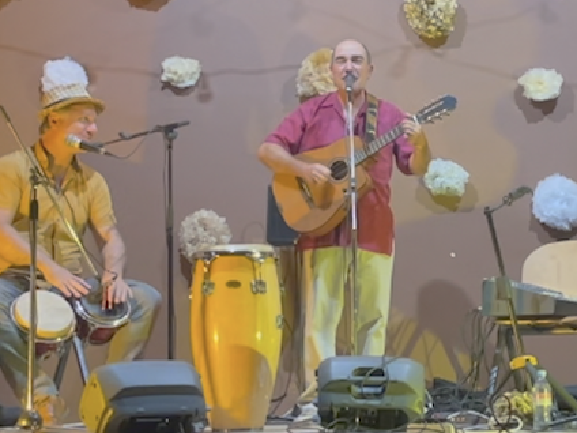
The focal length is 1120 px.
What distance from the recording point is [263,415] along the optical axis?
3.89 meters

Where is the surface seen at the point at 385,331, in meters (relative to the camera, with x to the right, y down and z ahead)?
(0.43, 0.51, 4.98)

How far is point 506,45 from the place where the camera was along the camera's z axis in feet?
18.1

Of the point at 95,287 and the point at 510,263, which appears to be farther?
the point at 510,263

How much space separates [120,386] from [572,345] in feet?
9.46

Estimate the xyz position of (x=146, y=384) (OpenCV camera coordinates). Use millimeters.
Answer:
(-403, 478, 3217)

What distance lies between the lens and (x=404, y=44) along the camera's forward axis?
18.2 feet

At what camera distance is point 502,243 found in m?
5.47

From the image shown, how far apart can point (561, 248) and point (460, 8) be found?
4.28ft

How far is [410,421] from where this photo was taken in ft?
11.1

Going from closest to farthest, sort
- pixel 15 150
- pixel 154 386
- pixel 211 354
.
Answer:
pixel 154 386, pixel 211 354, pixel 15 150

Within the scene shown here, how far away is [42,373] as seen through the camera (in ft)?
14.6

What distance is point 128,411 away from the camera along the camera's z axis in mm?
3161

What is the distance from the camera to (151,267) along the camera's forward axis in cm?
548

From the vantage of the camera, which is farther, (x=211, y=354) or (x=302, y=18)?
(x=302, y=18)

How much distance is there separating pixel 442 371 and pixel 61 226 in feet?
6.34

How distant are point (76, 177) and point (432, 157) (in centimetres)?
174

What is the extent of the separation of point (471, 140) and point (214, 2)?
4.75 feet

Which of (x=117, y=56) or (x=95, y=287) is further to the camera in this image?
(x=117, y=56)

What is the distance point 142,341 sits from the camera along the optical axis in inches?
184

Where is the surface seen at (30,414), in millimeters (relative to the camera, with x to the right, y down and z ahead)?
(-799, 615, 3534)

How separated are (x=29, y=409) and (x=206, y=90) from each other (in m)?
2.37

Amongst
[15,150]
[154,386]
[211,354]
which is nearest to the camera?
[154,386]
